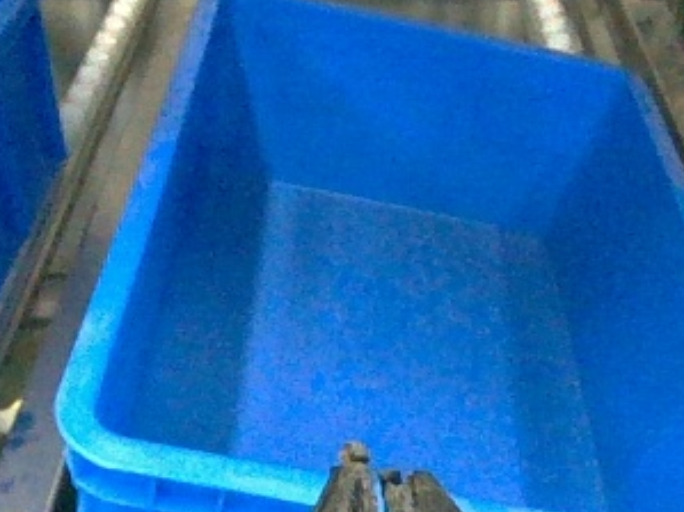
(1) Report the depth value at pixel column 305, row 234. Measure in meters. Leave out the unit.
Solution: 0.742
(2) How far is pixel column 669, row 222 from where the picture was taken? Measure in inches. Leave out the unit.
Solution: 22.4
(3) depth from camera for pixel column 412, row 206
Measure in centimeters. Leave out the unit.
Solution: 78.7
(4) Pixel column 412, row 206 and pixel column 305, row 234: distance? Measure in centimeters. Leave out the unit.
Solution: 10.4
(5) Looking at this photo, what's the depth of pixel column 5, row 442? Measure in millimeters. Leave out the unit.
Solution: 539
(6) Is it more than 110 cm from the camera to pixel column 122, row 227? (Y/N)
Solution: N
